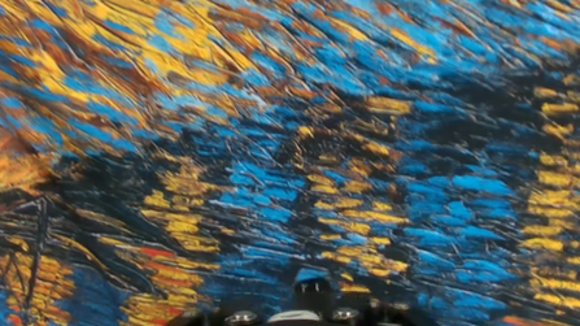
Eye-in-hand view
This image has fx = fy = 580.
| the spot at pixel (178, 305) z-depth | 0.447 m |
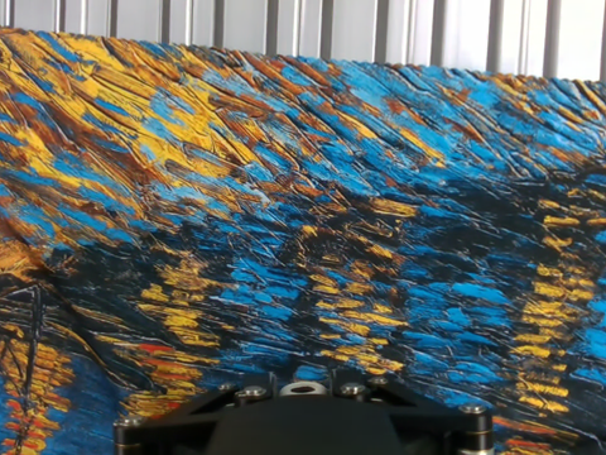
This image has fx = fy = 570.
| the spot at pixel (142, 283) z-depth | 0.441 m |
